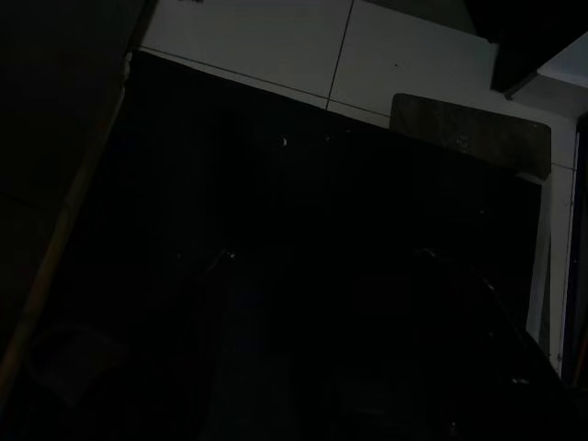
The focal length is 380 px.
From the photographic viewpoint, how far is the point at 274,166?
789 millimetres

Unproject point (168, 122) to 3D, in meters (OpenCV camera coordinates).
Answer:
(-0.270, -0.200, 0.775)

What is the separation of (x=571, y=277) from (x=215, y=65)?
92.1 centimetres

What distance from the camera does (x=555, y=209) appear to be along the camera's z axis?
0.864 meters

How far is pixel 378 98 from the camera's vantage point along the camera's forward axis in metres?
0.860

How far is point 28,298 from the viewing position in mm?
642

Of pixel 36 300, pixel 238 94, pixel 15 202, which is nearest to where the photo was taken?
pixel 15 202

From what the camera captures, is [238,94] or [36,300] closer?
[36,300]

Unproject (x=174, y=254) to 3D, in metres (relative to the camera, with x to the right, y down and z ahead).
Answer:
(-0.240, 0.069, 0.722)

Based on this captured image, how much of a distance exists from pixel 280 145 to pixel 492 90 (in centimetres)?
54.4

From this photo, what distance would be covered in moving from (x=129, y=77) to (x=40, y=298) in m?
0.464

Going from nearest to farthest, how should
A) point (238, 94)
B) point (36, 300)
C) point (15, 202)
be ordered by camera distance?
point (15, 202), point (36, 300), point (238, 94)

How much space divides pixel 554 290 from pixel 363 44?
70.7 centimetres

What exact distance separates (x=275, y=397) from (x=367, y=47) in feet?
2.590

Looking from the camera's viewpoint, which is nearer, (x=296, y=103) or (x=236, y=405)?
(x=236, y=405)

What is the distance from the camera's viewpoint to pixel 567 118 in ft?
3.024

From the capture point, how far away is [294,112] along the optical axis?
2.702 feet

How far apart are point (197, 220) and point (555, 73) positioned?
0.821 meters

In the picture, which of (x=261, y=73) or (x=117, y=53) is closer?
(x=117, y=53)

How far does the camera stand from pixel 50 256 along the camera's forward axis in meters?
0.676

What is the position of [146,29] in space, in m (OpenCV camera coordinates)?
(-0.333, -0.414, 0.815)

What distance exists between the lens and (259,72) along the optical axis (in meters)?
0.835

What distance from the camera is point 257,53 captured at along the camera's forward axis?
2.769 feet
